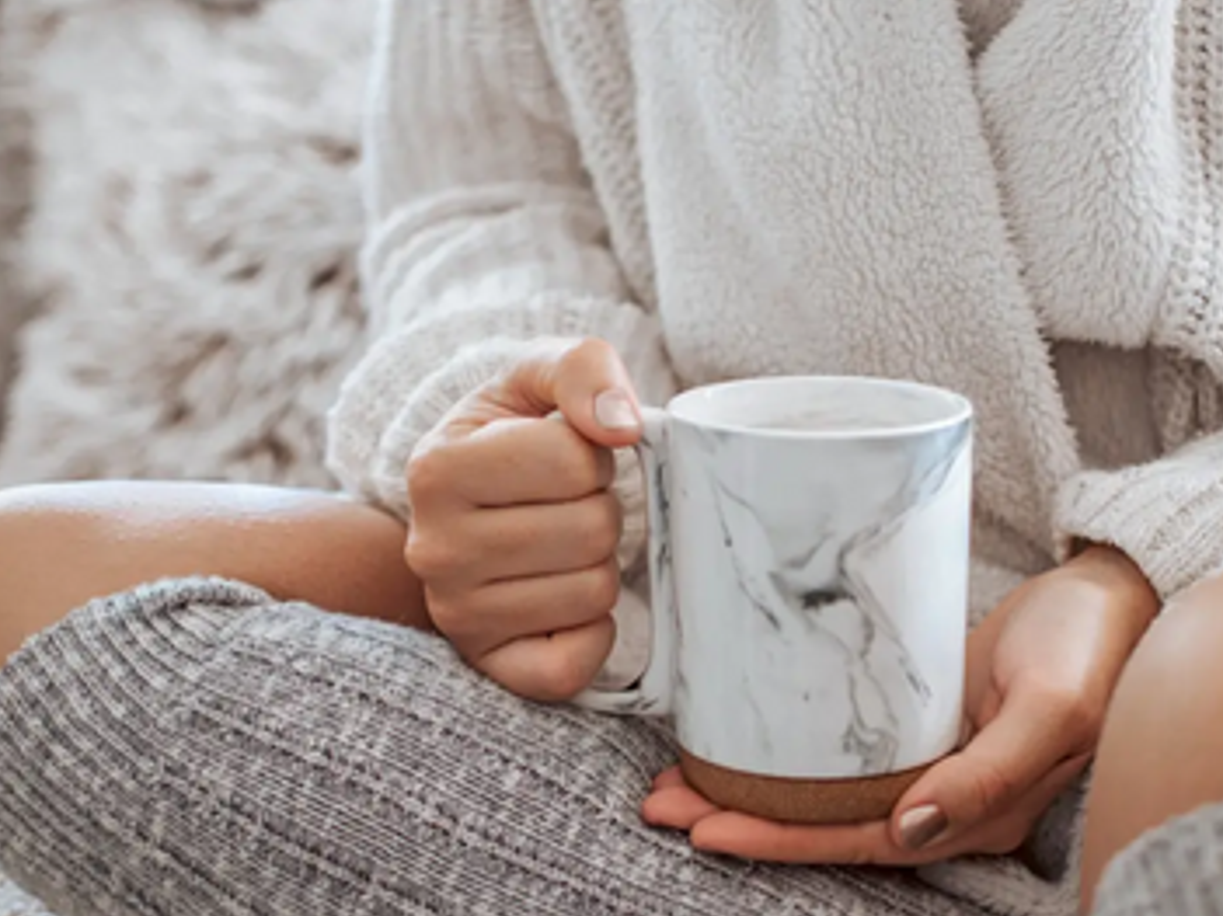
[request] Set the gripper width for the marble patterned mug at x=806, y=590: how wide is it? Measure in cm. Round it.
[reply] In reality, the marble patterned mug at x=806, y=590 is 8 centimetres wide.
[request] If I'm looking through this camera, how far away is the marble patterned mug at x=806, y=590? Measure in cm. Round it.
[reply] The camera is separated from the marble patterned mug at x=806, y=590 by 64 centimetres.
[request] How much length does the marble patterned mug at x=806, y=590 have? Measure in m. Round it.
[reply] The longest visible dimension of the marble patterned mug at x=806, y=590 is 0.12 metres.
